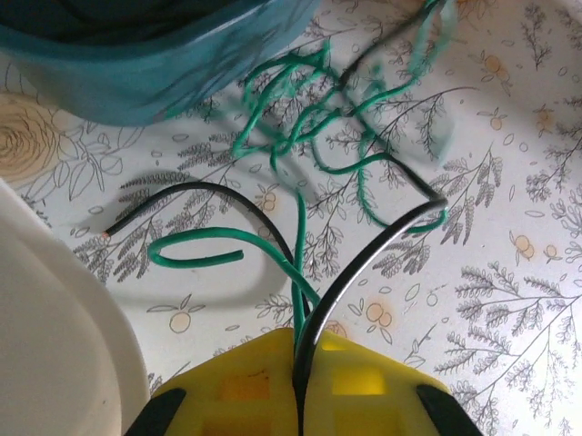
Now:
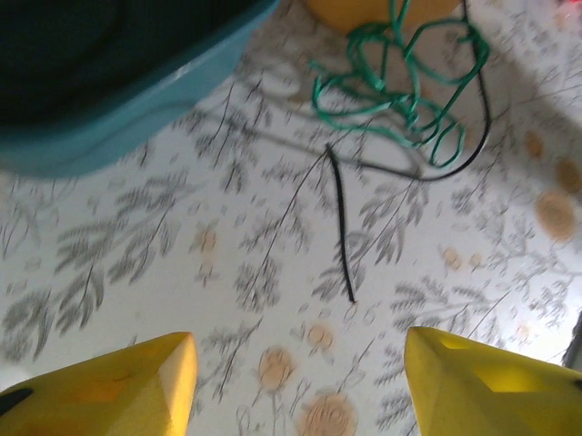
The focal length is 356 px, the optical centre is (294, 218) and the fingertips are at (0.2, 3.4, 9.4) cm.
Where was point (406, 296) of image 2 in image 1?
[472, 281]
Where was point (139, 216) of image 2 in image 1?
[200, 172]
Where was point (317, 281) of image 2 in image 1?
[379, 255]
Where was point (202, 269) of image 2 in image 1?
[260, 231]
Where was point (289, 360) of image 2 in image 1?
[346, 334]
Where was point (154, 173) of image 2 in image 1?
[217, 130]
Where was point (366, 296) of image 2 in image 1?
[429, 277]
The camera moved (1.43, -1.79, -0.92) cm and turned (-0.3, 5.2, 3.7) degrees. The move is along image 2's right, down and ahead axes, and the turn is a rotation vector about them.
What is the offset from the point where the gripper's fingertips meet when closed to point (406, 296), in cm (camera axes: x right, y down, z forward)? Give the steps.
Same point in image 1: (472, 281)
Lens distortion: small
Corrected for the turn = (472, 281) rotated by (0.3, -5.2, -3.7) degrees = (437, 266)
Parallax in x = 437 - 406 = 31 px
Pixels from centre = 437 - 294 = 143 px
Depth = (focal length · move right - pixels from centre · move ahead) / parallax = (356 · 1.43 - 143 · (-0.92)) / 31 = (509.08 - (-131.56)) / 31 = 640.64 / 31 = 20.7 cm
Right of the camera = (x - centre x) · depth / focal length = (406 - 294) · 20.7 / 356 = 6.5 cm
Down from the camera = (y - centre y) · depth / focal length = (296 - 218) · 20.7 / 356 = 4.5 cm
From the fingertips = (right, down, depth) - fingertips = (6.5, 4.5, 20.7) - (0.2, 3.4, 9.4) = (6.3, 1.1, 11.3) cm
If I closed now, would that point be between the fingertips? no
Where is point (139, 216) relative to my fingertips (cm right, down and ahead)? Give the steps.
Same point in image 1: (200, 172)
Lens distortion: small
Corrected for the turn = (200, 172) rotated by (0.3, -5.2, -3.7) degrees = (161, 176)
Parallax in y = 176 - 216 = -40 px
Pixels from centre = 176 - 218 = -42 px
Depth = (focal length · move down - pixels from centre · move ahead) / parallax = (356 · (-1.79) - (-42) · (-0.92)) / (-40) = (-637.24 - 38.64) / (-40) = -675.88 / (-40) = 16.9 cm
Right of the camera = (x - centre x) · depth / focal length = (139 - 294) · 16.9 / 356 = -7.4 cm
Down from the camera = (y - centre y) · depth / focal length = (216 - 218) · 16.9 / 356 = -0.1 cm
From the fingertips = (right, down, depth) - fingertips = (-7.4, -0.1, 16.9) - (0.2, 3.4, 9.4) = (-7.6, -3.5, 7.5) cm
If I closed now, would that point be between the fingertips? no
